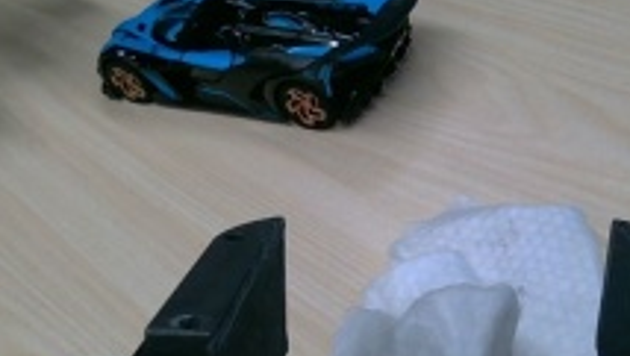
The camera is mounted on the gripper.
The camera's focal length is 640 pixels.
Determine whether the car at (263, 42) is located at a distance greater than 50 cm from the camera. True or false?
False
How far does the camera sit from the spot at (622, 269)?
Roughly 9.0 cm
Is the spot at (531, 251) nearer the camera than the spot at (63, 322) is? True or false?
True
Any idea how far the spot at (622, 269) is from the spot at (110, 322)?
Roughly 16.2 cm
From the camera, how far is the spot at (546, 54)?
Roughly 24.1 cm
What is the distance between the camera and the spot at (110, 322)?
Roughly 20.5 cm
What is the direct line distance between the car at (263, 42) and the spot at (27, 283)?
Roughly 11.9 cm
